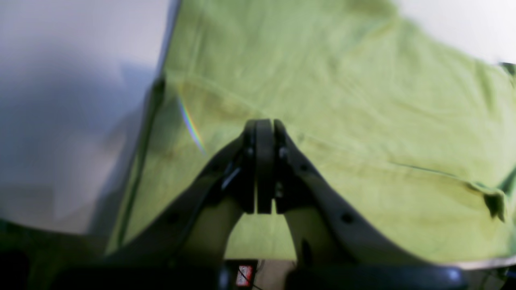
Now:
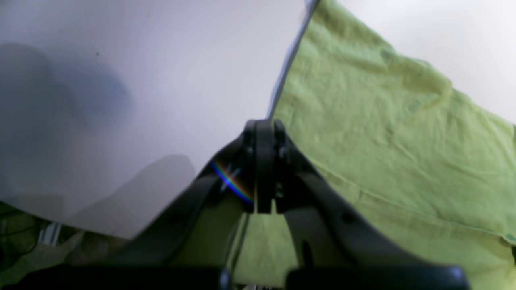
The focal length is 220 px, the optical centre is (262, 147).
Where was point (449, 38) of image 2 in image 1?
out of view
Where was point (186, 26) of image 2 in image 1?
out of view
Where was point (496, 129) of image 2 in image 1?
[451, 62]
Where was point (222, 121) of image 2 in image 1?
[94, 48]
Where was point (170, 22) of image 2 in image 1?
out of view
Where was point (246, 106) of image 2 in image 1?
[131, 28]
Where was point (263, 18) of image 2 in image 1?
out of view
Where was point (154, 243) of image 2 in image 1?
on the gripper
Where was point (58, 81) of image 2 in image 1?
out of view
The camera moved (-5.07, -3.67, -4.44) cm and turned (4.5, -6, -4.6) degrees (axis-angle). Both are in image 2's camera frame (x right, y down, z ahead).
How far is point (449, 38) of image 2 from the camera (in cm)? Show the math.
Same point in image 1: out of view, so can't triangulate
Estimated depth ≈ 26.5 cm
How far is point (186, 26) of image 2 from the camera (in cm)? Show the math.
Same point in image 1: out of view, so can't triangulate
Estimated depth ≈ 19.5 cm
